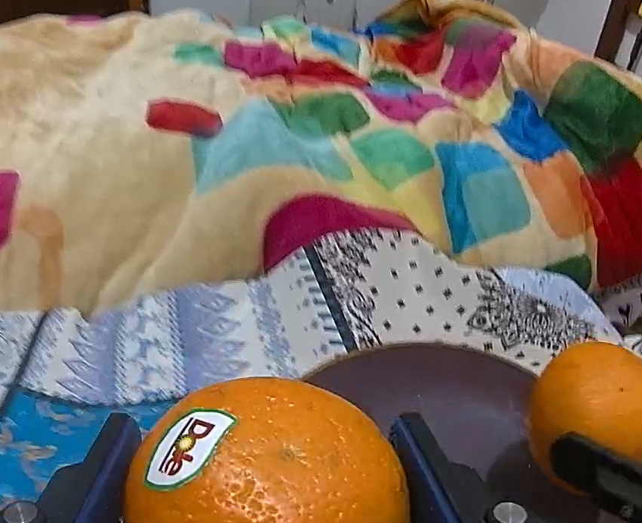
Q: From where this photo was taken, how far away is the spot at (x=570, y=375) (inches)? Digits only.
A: 6.0
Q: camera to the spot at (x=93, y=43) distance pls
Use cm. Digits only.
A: 61.8
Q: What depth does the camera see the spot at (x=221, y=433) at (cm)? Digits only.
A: 8.5
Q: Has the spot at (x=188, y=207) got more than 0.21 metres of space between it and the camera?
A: yes
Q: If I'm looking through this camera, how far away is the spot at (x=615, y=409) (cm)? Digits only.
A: 13.6
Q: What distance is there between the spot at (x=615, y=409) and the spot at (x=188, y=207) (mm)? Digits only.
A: 322
